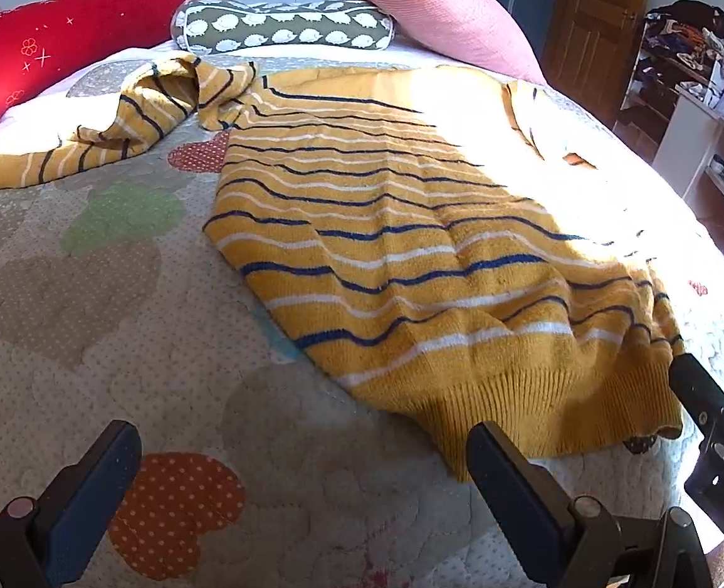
- How much extra depth does the mustard-yellow knit sweater at <407, 241> have over pixel <472, 298>? Report lengths in metres. Roughly is fine.
- 0.03m.
- Tell me the distance from the viewpoint to pixel <42, 148>. Report lengths in metres. Roughly is fine.
- 0.25m.
- How far into the scene is pixel <108, 353>, counting from the camera? Report lengths in metres. Roughly is fine.
- 0.15m.
- does pixel <433, 177> sit closer to the lens than pixel <594, 238> does
- No.
- What depth does the camera see pixel <597, 370> at? Report lengths in metres. Roughly is fine.
- 0.15m.
- Could you estimate how far pixel <300, 358> is from the camera? Report lengths in metres. Roughly is fine.
- 0.17m.
- Could you work out the distance between the mustard-yellow knit sweater at <407, 241> and pixel <42, 148>? Report lengths in metres. Roughly is fine.
- 0.34m.
- Pixel <594, 238> to pixel <433, 177>, how far? Report lengths in metres. Roughly is fine.
- 0.13m.
